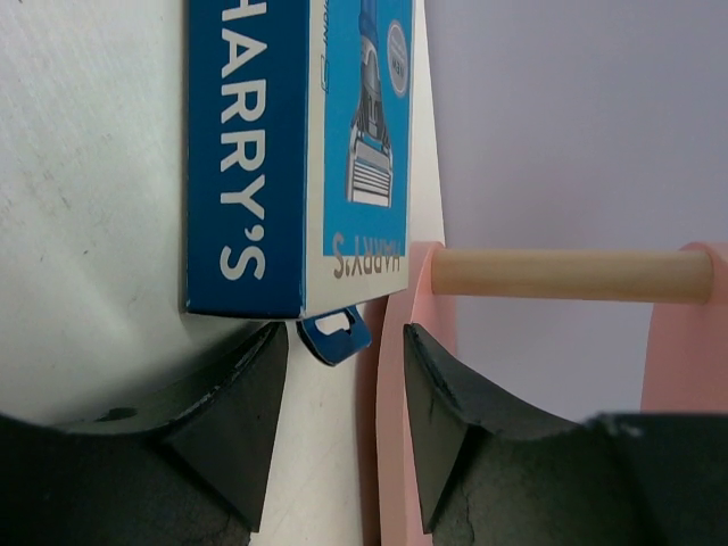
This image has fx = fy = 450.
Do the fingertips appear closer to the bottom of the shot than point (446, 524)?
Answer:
No.
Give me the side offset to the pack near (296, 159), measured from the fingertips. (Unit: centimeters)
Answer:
1.0 cm left, approximately.
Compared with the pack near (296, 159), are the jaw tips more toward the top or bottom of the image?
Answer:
The jaw tips are closer to the bottom edge than the pack near (296, 159).
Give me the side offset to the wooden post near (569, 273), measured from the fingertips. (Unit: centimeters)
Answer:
12.4 cm right, approximately.
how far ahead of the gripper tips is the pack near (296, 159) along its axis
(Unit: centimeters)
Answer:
Close to 0.6 cm.
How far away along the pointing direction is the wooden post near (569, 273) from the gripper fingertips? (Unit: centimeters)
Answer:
8.6 cm more.
